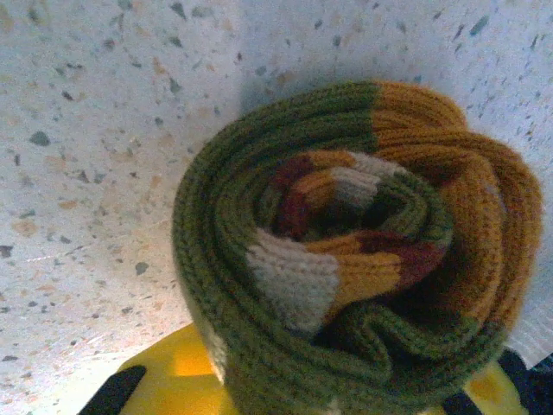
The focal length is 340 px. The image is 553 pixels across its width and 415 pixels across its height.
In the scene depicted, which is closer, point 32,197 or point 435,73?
point 32,197

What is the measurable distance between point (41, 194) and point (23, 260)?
0.017m

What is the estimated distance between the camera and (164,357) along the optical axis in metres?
0.066

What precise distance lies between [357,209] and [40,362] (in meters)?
0.092

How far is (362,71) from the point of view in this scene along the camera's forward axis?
78 mm

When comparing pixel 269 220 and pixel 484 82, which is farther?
pixel 484 82

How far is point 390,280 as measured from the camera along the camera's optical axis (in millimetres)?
60

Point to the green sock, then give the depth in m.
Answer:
(346,260), 0.059 m

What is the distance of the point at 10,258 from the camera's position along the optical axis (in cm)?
6.9

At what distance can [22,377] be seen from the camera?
0.090 metres

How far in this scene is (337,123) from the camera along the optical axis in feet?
0.237

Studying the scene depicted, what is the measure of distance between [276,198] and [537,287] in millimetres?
297

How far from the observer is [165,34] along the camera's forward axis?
5.7cm

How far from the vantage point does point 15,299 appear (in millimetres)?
75

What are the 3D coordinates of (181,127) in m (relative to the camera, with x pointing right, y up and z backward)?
(-0.019, 0.016, -0.068)

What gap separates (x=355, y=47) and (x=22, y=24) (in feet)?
0.199

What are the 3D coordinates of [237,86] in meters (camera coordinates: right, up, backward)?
(-0.008, 0.024, -0.068)
